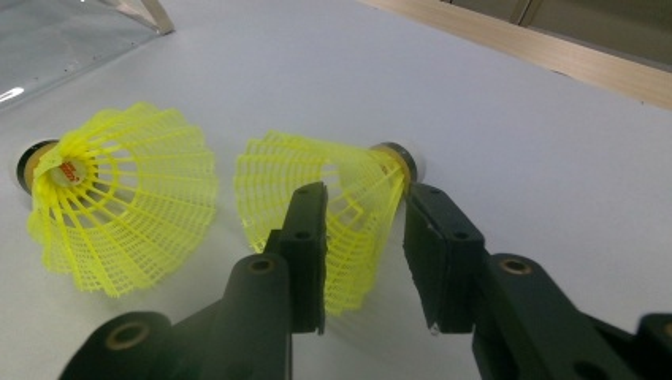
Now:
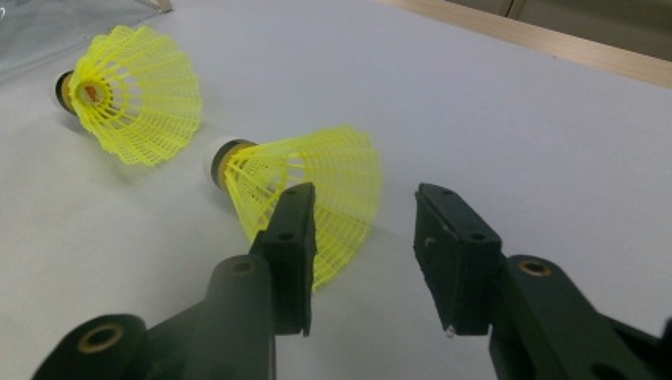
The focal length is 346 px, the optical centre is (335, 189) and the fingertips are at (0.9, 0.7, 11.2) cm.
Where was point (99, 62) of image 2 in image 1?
[84, 136]
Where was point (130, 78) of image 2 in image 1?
[122, 152]
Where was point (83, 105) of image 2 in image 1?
[54, 188]
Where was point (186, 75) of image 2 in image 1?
[196, 151]
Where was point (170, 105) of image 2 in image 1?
[175, 186]
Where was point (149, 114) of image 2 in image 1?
[147, 198]
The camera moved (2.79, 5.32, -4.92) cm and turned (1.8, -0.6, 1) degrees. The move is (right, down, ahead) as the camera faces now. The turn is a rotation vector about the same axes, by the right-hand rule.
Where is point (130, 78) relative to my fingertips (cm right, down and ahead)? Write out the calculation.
Same point in image 1: (122, 152)
Lens distortion: small
With the camera's turn undone = (122, 152) rotated by (-1.8, 0.6, -1) degrees = (127, 167)
Parallax in y = 167 − 78 = 89 px
Pixels from centre = 167 − 189 = -22 px
Depth = (focal length × move down − pixels from centre × move ahead) ÷ parallax = (346 × 5.32 − (-22) × (-4.92)) ÷ 89 = (1840.72 − 108.24) ÷ 89 = 1732.48 ÷ 89 = 19.5 cm
Right of the camera = (x − centre x) × depth ÷ focal length = (130 − 335) × 19.5 ÷ 346 = -11.6 cm
Down from the camera = (y − centre y) × depth ÷ focal length = (78 − 189) × 19.5 ÷ 346 = -6.3 cm
Offset = (right, down, depth) − fingertips = (-11.6, -6.3, 19.5) − (0.9, 0.7, 11.2) = (-12.5, -7.0, 8.3) cm
Between the fingers? no
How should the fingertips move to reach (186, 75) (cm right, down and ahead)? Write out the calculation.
Same point in image 1: (196, 151)
Lens distortion: small
With the camera's turn undone = (196, 151) rotated by (-1.8, 0.6, -1) degrees = (200, 164)
Parallax in y = 164 − 75 = 89 px
Pixels from centre = 164 − 189 = -25 px
Depth = (focal length × move down − pixels from centre × move ahead) ÷ parallax = (346 × 5.32 − (-25) × (-4.92)) ÷ 89 = (1840.72 − 123) ÷ 89 = 1717.72 ÷ 89 = 19.3 cm
Right of the camera = (x − centre x) × depth ÷ focal length = (186 − 335) × 19.3 ÷ 346 = -8.3 cm
Down from the camera = (y − centre y) × depth ÷ focal length = (75 − 189) × 19.3 ÷ 346 = -6.4 cm
Offset = (right, down, depth) − fingertips = (-8.3, -6.4, 19.3) − (0.9, 0.7, 11.2) = (-9.2, -7.1, 8.1) cm
Between the fingers? no
